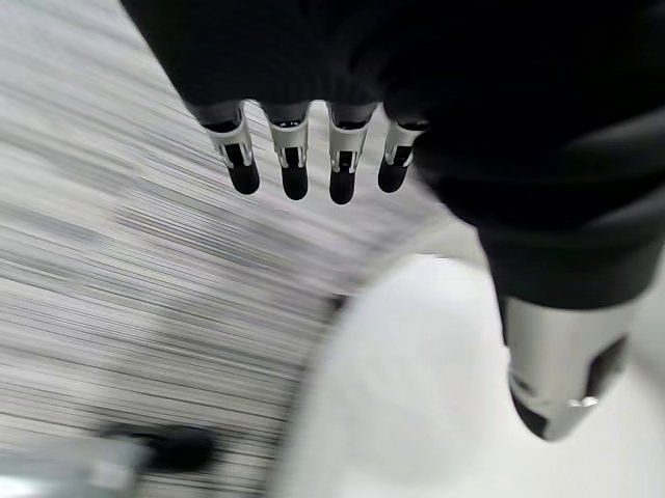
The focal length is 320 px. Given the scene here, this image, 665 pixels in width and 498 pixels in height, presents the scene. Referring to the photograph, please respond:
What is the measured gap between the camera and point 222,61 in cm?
6.3

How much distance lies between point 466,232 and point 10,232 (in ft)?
2.13

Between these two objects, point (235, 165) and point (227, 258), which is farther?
point (227, 258)

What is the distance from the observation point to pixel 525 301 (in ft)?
0.22

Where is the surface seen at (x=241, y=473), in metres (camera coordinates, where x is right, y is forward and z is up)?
(-0.160, 0.533, -0.337)

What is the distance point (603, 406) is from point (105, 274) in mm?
691

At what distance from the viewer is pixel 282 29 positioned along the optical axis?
5.3cm

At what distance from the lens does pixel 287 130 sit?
0.16 metres

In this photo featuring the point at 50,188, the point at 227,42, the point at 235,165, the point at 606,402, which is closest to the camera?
the point at 227,42

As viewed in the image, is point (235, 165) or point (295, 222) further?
point (295, 222)

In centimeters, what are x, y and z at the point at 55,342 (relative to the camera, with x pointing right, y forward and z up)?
(-41.8, 47.8, -11.1)

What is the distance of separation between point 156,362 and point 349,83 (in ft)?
1.89

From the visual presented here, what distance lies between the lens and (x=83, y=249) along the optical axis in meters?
0.52

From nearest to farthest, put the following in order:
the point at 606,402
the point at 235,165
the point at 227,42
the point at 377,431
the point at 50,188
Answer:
the point at 227,42, the point at 235,165, the point at 377,431, the point at 606,402, the point at 50,188

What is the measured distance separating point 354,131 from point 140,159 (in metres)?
0.59

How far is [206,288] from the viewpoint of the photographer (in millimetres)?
579

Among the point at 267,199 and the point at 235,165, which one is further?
the point at 267,199

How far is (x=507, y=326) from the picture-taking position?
3.49 inches

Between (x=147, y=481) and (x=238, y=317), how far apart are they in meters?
0.27

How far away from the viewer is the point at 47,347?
473 mm

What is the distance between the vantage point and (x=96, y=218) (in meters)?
0.54

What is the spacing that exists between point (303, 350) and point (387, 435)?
1.225ft

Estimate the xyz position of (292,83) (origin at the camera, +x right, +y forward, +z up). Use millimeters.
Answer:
(-10, 69, 39)
